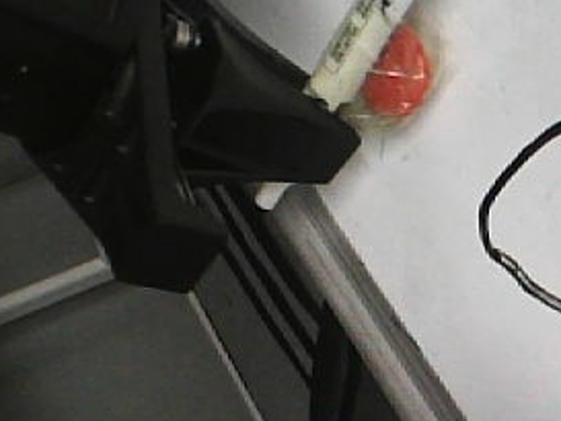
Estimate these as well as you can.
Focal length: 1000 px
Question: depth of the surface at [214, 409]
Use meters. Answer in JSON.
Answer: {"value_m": 1.27}

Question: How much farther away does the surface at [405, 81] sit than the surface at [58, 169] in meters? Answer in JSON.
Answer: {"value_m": 0.05}

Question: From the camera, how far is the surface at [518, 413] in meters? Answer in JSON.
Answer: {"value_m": 0.29}

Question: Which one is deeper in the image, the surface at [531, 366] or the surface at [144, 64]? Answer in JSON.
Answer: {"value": "surface at [531, 366]"}

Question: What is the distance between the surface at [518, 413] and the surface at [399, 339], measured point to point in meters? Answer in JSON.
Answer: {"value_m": 0.05}

